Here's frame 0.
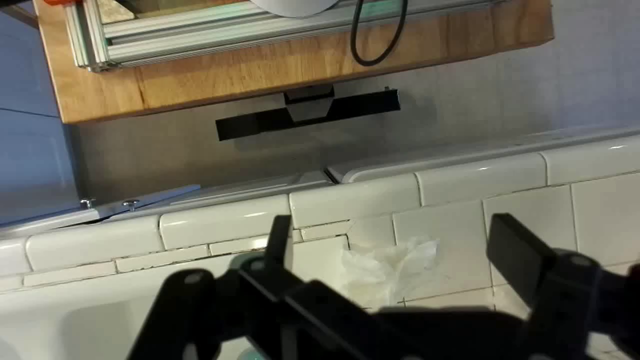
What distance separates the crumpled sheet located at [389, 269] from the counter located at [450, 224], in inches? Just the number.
3.7
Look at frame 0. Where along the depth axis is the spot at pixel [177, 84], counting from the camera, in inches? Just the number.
17.1
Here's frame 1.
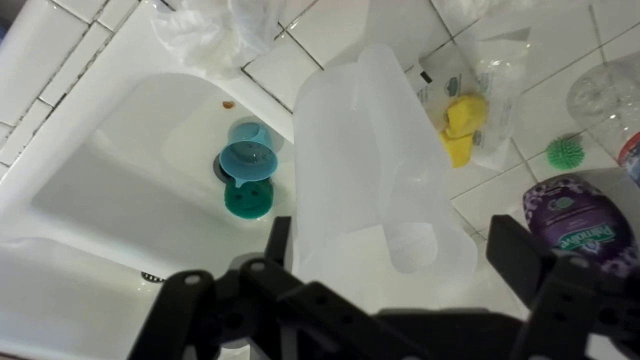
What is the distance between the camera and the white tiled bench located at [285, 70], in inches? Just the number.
14.2
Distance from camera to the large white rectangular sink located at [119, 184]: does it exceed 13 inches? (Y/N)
Y
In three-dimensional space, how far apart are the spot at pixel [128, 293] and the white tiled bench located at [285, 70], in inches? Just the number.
36.2
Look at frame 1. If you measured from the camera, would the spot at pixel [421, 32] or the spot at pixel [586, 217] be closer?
spot at pixel [421, 32]
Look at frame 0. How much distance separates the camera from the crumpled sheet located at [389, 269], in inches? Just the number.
16.7
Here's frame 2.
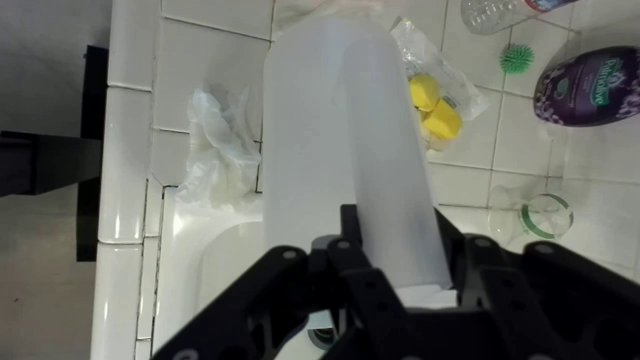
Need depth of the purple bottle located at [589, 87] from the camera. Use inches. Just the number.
18.2
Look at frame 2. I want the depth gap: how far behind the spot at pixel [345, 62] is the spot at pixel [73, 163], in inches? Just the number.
22.7
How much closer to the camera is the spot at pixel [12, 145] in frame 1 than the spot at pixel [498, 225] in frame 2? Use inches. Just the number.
5.7
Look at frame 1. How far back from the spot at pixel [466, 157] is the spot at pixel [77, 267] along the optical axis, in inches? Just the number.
20.0
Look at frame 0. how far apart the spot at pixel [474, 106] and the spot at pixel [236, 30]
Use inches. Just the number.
45.6
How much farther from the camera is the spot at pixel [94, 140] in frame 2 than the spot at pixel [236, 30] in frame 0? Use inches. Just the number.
21.5
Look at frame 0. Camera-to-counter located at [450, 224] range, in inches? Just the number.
17.4
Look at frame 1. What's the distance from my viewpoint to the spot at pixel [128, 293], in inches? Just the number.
39.8
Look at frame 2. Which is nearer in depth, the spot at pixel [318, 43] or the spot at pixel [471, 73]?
spot at pixel [318, 43]
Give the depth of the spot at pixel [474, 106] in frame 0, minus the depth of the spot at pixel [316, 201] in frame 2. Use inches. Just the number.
45.9
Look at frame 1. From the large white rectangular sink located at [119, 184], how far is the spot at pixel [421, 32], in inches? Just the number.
22.7
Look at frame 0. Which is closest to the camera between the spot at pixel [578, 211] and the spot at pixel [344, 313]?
spot at pixel [344, 313]
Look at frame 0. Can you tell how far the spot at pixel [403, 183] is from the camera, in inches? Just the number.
17.2
